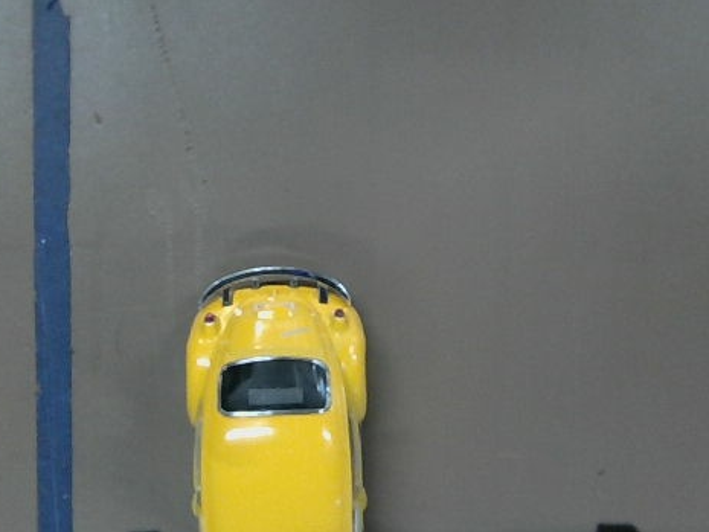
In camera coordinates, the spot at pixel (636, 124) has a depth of 8.1 inches.
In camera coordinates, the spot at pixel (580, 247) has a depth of 8.1 inches.
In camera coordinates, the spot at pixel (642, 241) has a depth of 8.1 inches.
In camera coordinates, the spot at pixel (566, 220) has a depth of 8.1 inches.
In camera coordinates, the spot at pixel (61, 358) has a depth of 7.8 inches.
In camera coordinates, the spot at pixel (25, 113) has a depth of 7.6 inches.
